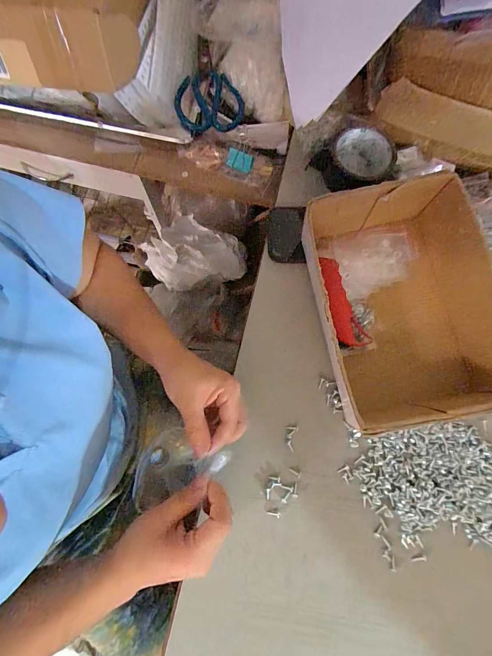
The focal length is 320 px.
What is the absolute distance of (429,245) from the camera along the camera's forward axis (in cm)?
40.6

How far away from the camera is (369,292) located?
0.42 m

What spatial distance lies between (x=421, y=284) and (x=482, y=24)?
0.26 m

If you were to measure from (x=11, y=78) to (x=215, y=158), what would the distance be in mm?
303

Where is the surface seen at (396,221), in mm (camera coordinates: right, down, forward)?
(201, -142, 432)

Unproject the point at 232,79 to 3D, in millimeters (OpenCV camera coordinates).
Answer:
(-22, -403, 526)

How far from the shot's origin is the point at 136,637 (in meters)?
0.44

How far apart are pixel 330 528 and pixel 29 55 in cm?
71.3

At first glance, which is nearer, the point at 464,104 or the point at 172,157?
the point at 464,104

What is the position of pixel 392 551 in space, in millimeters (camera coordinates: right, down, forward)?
(163, 248, 362)

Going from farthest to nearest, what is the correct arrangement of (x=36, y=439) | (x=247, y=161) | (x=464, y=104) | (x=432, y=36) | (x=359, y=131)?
(x=247, y=161) → (x=359, y=131) → (x=464, y=104) → (x=432, y=36) → (x=36, y=439)

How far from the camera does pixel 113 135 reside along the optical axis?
568 millimetres

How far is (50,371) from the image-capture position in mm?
275

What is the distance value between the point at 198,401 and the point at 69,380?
0.12 m

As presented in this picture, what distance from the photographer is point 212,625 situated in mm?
351

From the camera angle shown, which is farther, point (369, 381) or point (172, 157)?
point (172, 157)

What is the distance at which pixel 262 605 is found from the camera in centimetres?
35.3

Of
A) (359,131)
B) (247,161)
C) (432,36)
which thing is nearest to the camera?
(432,36)

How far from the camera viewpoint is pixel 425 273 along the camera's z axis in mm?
405

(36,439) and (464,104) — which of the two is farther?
(464,104)

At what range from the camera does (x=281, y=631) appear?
346 millimetres

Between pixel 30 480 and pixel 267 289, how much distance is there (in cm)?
33.0

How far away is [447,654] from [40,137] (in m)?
0.94
